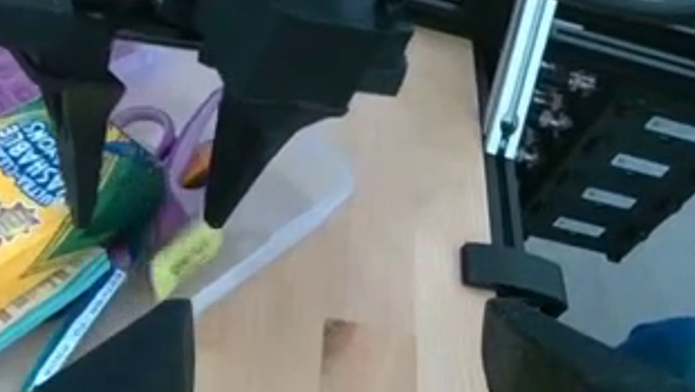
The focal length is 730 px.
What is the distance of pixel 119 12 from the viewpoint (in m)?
0.24

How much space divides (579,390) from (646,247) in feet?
6.02

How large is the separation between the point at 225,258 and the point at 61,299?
8.1cm

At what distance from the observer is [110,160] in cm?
30.6

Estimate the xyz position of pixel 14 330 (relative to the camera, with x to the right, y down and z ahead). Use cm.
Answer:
(-13.2, 5.3, 27.6)

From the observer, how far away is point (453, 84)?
19.56 inches

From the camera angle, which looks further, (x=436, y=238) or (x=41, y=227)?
(x=436, y=238)

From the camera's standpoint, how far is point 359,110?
1.480ft

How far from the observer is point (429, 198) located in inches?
16.55

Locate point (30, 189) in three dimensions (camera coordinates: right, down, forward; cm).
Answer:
(-13.3, -0.3, 29.1)

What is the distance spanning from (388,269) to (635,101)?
288mm

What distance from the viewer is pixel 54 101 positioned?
9.66 inches

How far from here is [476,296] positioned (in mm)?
384

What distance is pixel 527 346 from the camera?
0.09m

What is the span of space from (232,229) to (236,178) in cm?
5.8

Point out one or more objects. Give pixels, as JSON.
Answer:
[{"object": "clear box", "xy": [272, 236]}]

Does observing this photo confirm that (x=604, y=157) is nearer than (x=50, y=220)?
No

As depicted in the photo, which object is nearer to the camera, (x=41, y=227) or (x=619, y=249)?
(x=41, y=227)
